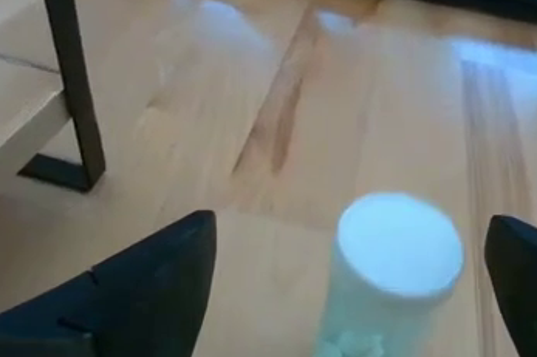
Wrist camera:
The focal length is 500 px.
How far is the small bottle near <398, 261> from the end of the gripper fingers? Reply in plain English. Straight-line range from the fingertips to the small bottle near <398, 261>: 1.4 centimeters.
